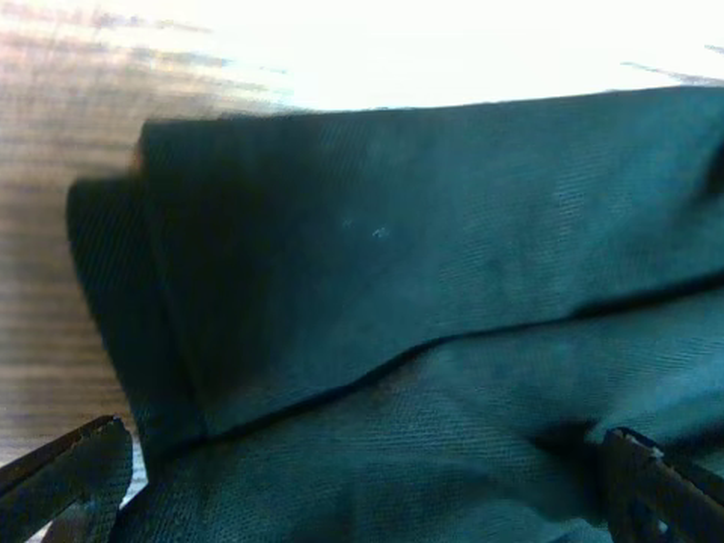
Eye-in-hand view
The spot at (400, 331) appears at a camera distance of 11.0 cm.
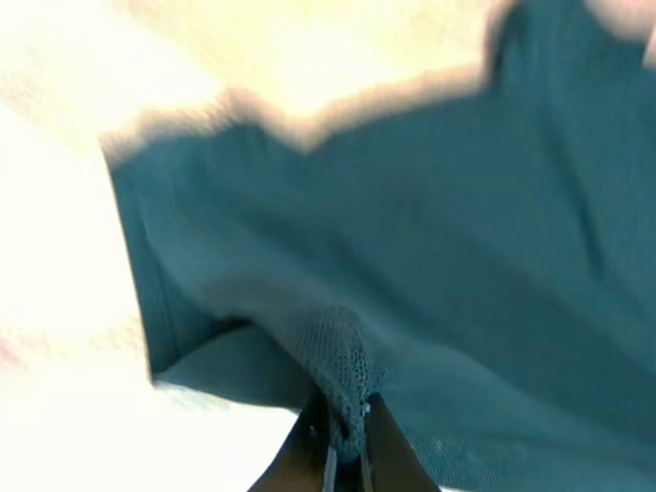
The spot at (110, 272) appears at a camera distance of 31.8 cm.
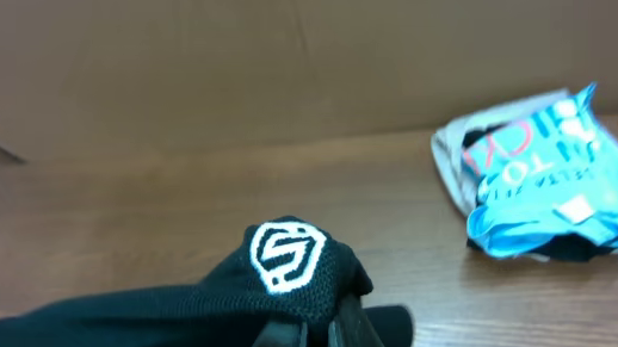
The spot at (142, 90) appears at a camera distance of 73.6 cm.
